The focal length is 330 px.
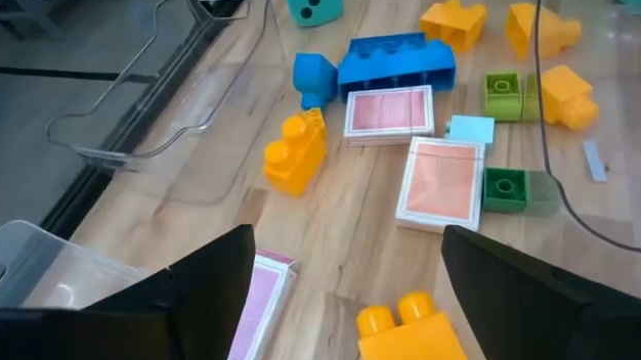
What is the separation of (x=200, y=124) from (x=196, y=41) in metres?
0.187

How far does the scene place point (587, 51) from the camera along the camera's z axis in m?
0.356

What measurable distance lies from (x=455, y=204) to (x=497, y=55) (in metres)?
0.219

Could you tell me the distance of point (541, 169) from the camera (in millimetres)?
295

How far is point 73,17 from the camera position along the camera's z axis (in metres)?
3.062

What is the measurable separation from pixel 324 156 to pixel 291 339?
0.598ft

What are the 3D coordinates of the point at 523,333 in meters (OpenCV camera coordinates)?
(0.043, 0.033, 0.070)

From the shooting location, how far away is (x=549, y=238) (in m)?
0.261

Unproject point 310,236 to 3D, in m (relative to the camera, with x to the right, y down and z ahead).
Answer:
(-0.009, 0.054, 0.314)

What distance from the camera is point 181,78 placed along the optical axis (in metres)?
0.511

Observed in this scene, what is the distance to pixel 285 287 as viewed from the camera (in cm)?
28.0

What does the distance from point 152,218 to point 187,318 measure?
1.152 ft

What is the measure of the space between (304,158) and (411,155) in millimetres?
102

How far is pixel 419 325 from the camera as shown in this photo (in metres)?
0.222

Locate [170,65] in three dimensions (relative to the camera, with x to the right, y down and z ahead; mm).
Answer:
(-232, -176, 512)

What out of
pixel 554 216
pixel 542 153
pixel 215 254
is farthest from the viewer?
pixel 542 153

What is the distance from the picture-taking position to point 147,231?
0.364 metres

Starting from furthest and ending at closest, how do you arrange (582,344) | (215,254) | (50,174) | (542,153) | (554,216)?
(50,174)
(542,153)
(554,216)
(215,254)
(582,344)

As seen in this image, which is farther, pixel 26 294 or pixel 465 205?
pixel 26 294

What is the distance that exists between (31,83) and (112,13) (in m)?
0.897

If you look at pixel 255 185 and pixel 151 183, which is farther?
pixel 151 183

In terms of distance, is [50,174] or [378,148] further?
[50,174]

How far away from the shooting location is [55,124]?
7.071ft
